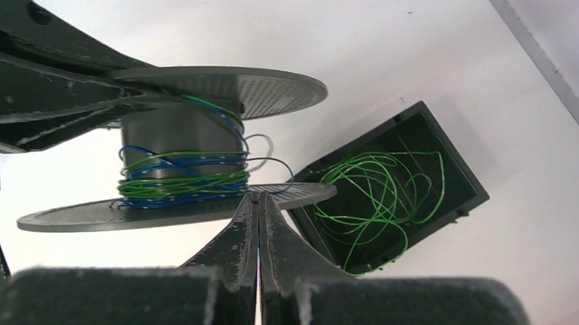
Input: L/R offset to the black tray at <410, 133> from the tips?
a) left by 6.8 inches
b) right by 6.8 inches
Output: b)
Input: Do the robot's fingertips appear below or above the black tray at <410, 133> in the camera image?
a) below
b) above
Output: a)
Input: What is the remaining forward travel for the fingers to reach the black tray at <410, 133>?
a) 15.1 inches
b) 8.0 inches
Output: b)
